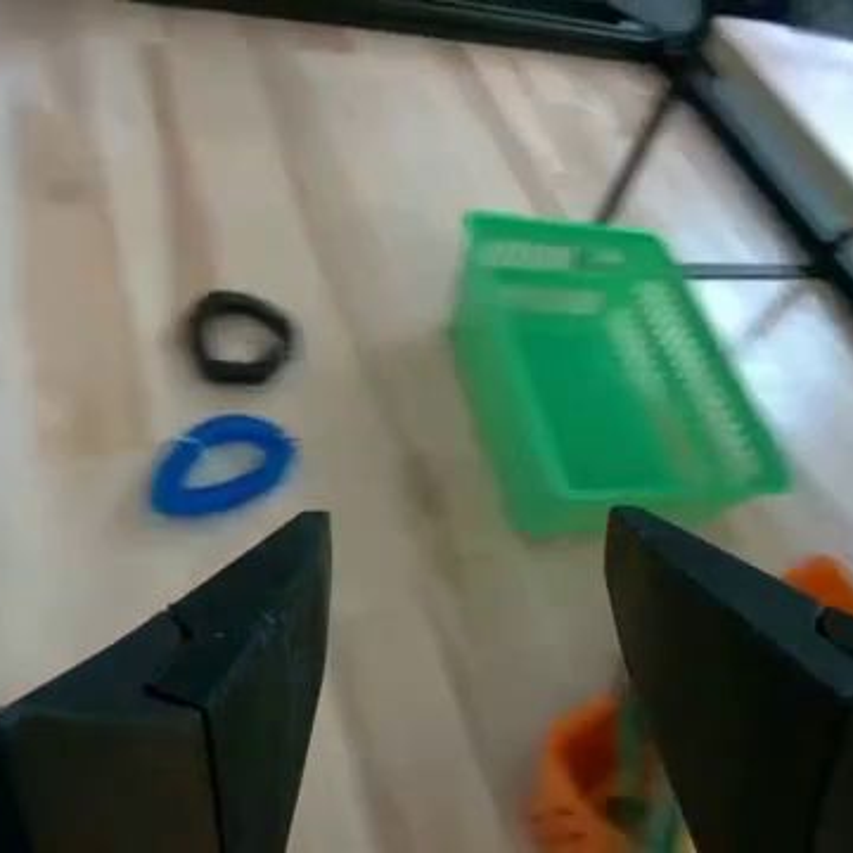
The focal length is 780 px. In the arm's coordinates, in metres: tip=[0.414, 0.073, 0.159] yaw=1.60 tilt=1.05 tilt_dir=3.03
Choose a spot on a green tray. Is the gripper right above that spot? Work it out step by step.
Green tray: at (619, 422)
Going straight down, the gripper lands at: (314, 818)
Offset right in the image ≈ 0.134 m
Offset up in the image ≈ 0.183 m
Image right, in the arm's axes = (cos(yaw), sin(yaw)) = (cos(1.60), sin(1.60)) = (-0.029, 1.000)
Image up, in the arm's axes = (-sin(yaw), cos(yaw)) = (-1.000, -0.029)
Move = offset right × image right + offset up × image up = 0.134 × (-0.029, 1.000) + 0.183 × (-1.000, -0.029) = (-0.187, 0.129) m
Target = tip + move = (0.414, 0.073) + (-0.187, 0.129) = (0.227, 0.202) m
Distance to move = √((-0.187)² + 0.129²) = 0.227 m
Lined up (within 0.02 m)? 0.227 ≥ 0.02, so no
